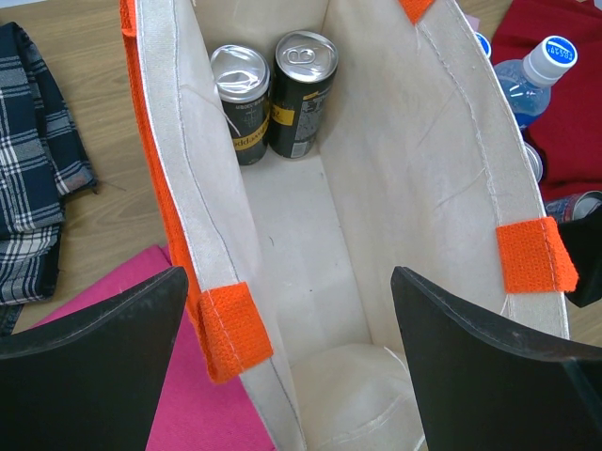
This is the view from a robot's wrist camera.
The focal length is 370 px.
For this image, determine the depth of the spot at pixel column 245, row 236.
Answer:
238 millimetres
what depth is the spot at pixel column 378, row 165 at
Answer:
330 millimetres
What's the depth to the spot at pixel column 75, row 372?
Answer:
78 millimetres
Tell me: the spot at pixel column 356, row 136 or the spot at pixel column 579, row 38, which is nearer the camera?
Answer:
The spot at pixel column 356, row 136
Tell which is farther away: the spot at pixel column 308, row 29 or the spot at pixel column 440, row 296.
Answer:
The spot at pixel column 308, row 29
